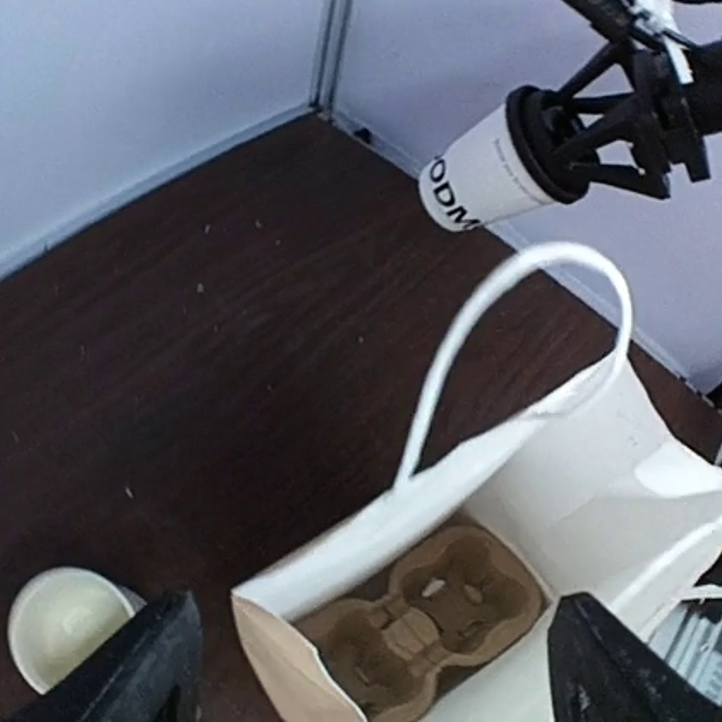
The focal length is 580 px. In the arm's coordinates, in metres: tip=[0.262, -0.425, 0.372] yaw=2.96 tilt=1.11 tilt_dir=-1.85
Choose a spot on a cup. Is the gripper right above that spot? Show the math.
Cup: pixel (67, 611)
Going straight down, the gripper lands at: (321, 668)
Error right in the picture: about -0.160 m
Error up in the picture: about 0.036 m
Picture right, in the arm's axes = (cos(yaw), sin(yaw)) = (cos(2.96), sin(2.96)) = (-0.984, 0.181)
Picture up, in the arm's axes = (-sin(yaw), cos(yaw)) = (-0.181, -0.984)
Move = error right * picture right + error up * picture up = -0.160 * (-0.984, 0.181) + 0.036 * (-0.181, -0.984) = (0.151, -0.064) m
Target = tip + move = (0.262, -0.425) + (0.151, -0.064) = (0.413, -0.489) m
Distance to move = sqrt(0.151^2 + (-0.064)^2) = 0.164 m
Lined up (within 0.02 m)? 0.164 >= 0.02, so no
